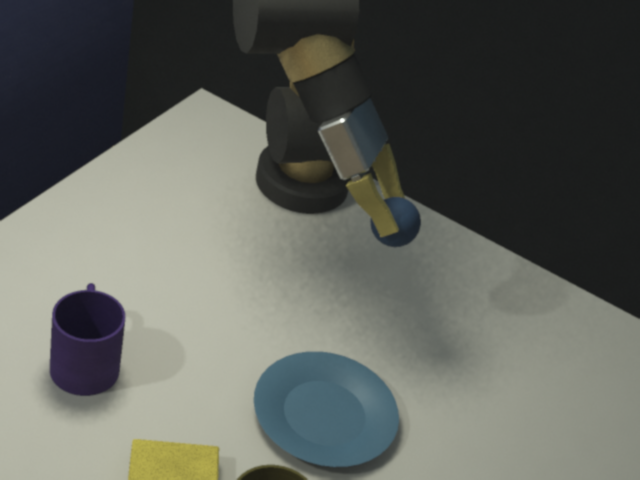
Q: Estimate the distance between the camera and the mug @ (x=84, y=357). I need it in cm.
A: 117 cm from the camera.
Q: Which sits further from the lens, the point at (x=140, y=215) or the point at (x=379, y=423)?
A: Farther: the point at (x=140, y=215)
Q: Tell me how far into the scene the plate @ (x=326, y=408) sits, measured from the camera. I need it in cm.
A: 126 cm or so.
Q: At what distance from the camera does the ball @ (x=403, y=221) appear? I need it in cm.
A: Somewhere near 123 cm.
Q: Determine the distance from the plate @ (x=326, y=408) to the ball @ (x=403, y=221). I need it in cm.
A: That's roughly 23 cm.
